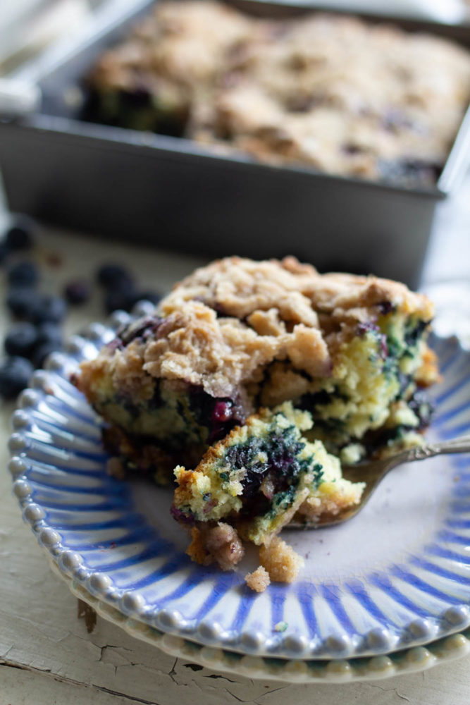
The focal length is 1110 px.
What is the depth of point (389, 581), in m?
0.254
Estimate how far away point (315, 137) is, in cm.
40.3
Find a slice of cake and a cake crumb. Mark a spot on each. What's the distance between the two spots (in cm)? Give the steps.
Slice of cake: at (266, 364), depth ≈ 28.1 cm
Cake crumb: at (215, 546), depth ≈ 25.6 cm
Difference across the image ≈ 4.3 cm
Depth difference = 28.1 - 25.6 = 2.5 cm
Distance = sqrt(difference across the image^2 + depth difference^2) = sqrt(4.3^2 + 2.5^2) = 5.0 cm
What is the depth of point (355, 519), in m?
0.273
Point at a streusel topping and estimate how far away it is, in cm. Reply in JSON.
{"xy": [254, 324], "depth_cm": 28.3}
